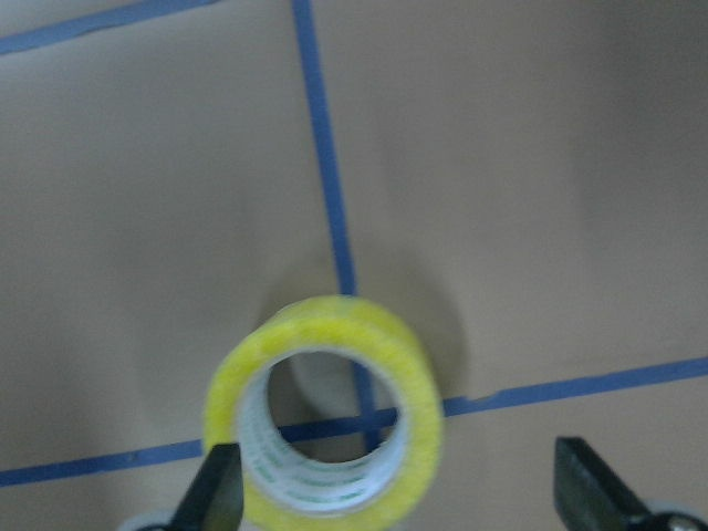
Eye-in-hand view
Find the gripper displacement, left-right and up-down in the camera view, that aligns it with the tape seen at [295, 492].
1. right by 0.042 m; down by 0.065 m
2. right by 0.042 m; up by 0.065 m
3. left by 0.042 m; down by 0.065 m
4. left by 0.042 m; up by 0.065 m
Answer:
3.
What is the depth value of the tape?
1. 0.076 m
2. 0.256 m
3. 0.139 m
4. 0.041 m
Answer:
2.
